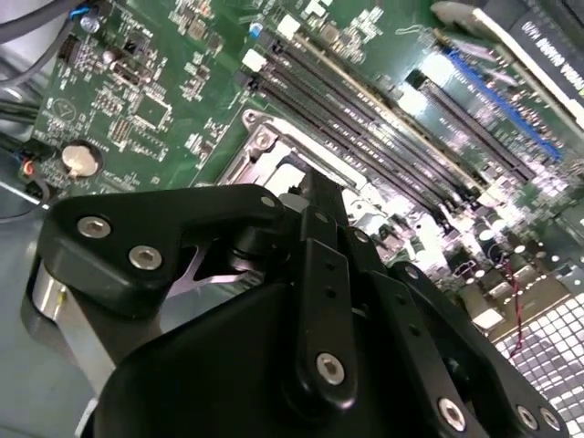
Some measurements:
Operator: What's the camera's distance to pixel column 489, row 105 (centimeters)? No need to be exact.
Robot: 19 cm
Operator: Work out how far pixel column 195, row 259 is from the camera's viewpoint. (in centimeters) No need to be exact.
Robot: 10 cm
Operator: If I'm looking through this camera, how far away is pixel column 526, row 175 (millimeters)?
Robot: 202 mm
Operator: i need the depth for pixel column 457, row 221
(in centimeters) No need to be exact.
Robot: 21 cm
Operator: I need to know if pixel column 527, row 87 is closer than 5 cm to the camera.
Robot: no
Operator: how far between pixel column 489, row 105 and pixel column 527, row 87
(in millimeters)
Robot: 76 mm
